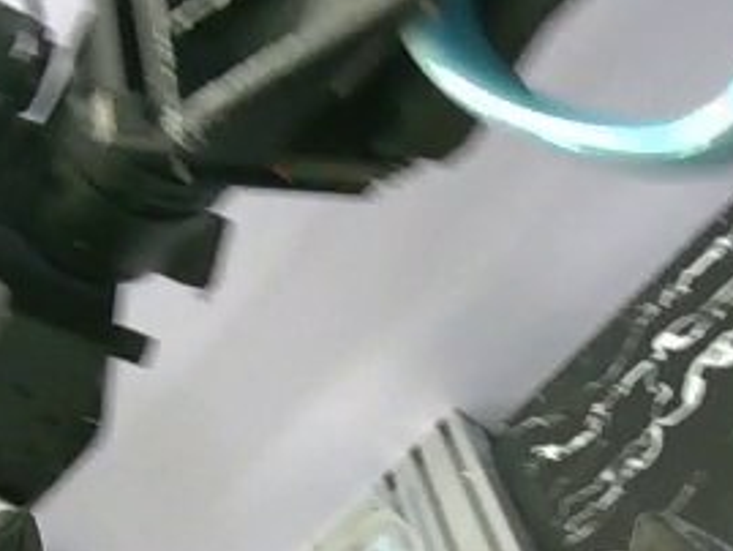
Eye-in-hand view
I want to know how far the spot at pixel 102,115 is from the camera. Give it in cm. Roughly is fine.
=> 23 cm.
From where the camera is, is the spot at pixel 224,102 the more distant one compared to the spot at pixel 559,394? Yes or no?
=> No.
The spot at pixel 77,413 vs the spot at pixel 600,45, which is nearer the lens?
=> The spot at pixel 77,413.
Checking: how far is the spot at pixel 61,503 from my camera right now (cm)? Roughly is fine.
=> 76 cm.
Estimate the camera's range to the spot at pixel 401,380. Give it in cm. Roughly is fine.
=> 76 cm.
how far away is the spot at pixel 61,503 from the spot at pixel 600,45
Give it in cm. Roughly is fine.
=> 49 cm.
